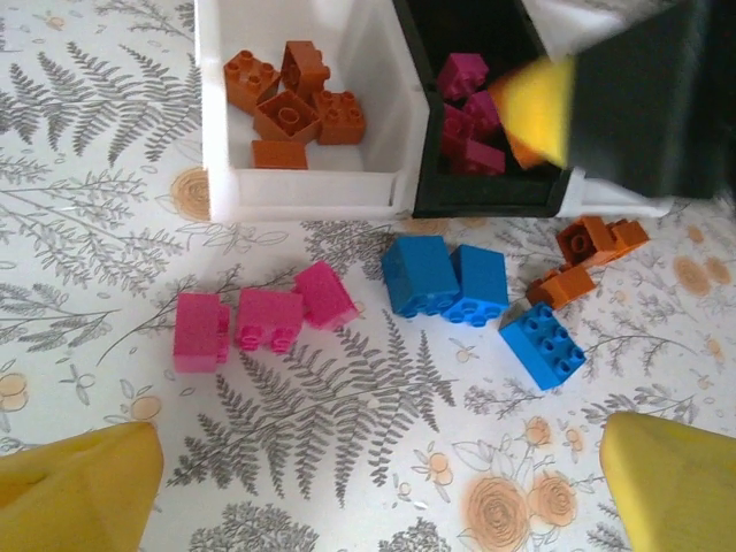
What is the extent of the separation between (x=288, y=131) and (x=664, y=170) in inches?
8.80

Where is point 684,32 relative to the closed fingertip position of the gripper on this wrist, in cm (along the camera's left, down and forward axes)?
(-8.3, -10.0, 2.7)

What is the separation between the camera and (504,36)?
13.96 inches

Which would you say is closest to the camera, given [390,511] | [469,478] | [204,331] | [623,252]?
[204,331]

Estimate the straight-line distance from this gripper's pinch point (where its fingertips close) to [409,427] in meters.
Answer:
0.17

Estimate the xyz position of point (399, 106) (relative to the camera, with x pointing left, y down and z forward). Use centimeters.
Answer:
(-1.7, -10.2, 26.8)

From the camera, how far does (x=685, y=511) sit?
0.227 feet

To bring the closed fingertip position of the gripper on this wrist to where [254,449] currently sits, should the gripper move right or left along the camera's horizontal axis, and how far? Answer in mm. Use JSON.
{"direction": "left", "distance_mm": 60}

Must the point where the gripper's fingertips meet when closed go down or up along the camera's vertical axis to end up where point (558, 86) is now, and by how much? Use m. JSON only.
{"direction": "up", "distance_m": 0.096}

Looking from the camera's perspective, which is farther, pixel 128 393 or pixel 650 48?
pixel 128 393

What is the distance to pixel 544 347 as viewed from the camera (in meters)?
0.28

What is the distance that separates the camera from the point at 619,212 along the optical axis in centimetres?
35.0

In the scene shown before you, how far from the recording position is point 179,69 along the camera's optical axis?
0.31 metres

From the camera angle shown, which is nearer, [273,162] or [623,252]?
[273,162]

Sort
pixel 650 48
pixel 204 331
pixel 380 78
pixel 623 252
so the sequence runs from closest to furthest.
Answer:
pixel 650 48 → pixel 204 331 → pixel 380 78 → pixel 623 252

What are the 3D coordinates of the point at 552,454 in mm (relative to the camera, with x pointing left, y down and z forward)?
(-111, 110, 274)

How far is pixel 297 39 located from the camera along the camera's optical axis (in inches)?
13.40

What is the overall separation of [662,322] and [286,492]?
317 mm

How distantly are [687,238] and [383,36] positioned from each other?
34.0cm

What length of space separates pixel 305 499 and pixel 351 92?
0.858 feet

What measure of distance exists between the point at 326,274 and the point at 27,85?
0.22m

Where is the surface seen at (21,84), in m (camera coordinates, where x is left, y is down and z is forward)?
(0.211, -0.115, 0.266)

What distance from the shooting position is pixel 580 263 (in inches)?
13.37

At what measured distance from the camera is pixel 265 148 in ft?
0.86

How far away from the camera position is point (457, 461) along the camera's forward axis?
25.3 centimetres

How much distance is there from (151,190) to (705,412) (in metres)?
0.41

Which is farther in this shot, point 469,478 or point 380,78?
point 380,78
